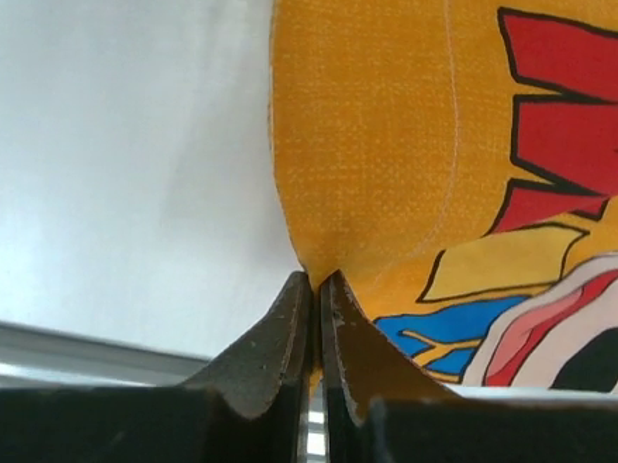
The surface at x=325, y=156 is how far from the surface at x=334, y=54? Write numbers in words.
Three centimetres.

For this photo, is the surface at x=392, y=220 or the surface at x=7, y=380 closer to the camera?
The surface at x=392, y=220.

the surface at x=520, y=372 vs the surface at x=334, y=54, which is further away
The surface at x=520, y=372.

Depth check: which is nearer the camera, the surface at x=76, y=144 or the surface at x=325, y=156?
The surface at x=325, y=156.

